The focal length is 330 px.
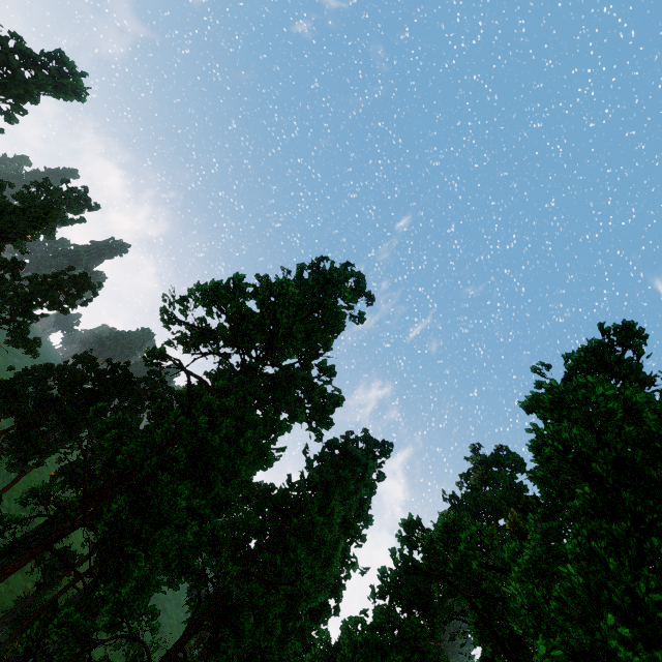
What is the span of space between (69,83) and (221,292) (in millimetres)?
78857

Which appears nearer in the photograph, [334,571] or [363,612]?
[363,612]

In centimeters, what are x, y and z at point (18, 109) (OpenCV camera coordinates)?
(-6150, -4361, 6506)

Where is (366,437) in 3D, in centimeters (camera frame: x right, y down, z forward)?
(513, 1525, 4762)

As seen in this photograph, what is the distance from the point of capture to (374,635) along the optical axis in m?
15.4

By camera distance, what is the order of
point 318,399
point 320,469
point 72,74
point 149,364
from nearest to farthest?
point 320,469 < point 318,399 < point 149,364 < point 72,74

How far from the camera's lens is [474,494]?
2029 inches

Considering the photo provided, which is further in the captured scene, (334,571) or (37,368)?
(37,368)

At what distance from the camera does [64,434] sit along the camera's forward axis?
34.7 metres

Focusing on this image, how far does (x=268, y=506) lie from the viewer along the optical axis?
24.3m

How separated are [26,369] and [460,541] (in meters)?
53.9

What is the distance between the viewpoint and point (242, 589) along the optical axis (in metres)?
18.2

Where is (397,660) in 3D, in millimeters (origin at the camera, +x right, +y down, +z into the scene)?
(2685, 13258, 13320)

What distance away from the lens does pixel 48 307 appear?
1986 inches

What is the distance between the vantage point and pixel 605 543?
814cm

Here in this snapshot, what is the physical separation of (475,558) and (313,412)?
2122 cm

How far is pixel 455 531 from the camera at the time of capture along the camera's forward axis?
13477 millimetres

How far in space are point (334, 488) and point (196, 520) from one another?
1023 centimetres

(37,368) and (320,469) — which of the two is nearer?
(320,469)

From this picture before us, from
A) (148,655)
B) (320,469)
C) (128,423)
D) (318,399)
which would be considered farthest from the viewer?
(318,399)

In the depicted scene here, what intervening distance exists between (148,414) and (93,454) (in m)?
6.24

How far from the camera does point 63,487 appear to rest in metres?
43.8

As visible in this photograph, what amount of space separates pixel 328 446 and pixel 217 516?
10115 millimetres
